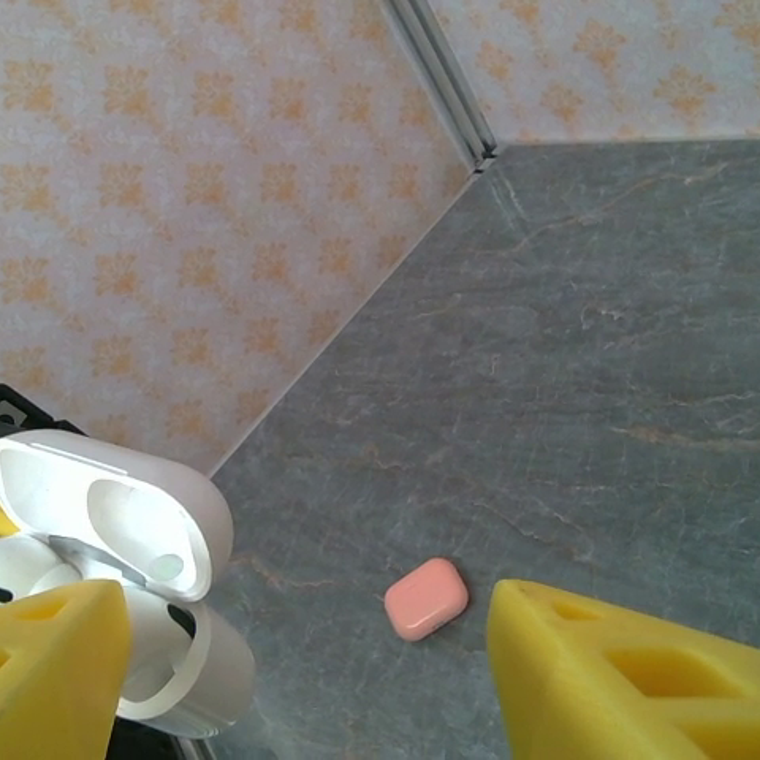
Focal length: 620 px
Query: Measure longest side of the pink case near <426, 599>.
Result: ~0.061 meters
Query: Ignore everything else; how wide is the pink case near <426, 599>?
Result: ~0.043 meters
